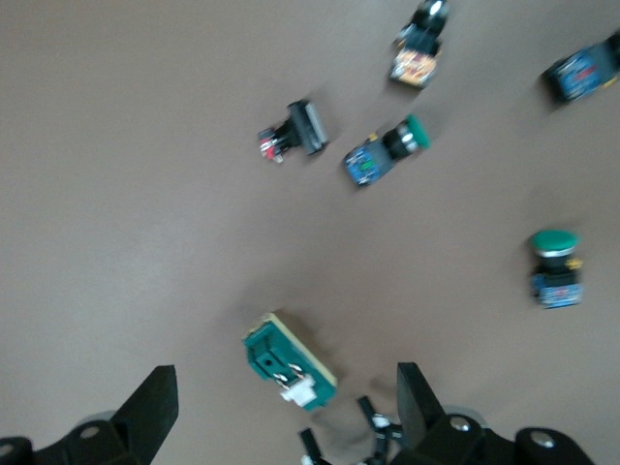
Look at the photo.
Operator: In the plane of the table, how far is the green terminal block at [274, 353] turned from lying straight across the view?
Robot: ~49°
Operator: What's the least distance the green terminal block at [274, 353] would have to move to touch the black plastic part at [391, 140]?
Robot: ~21.5 cm
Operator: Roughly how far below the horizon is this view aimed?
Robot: ~72°
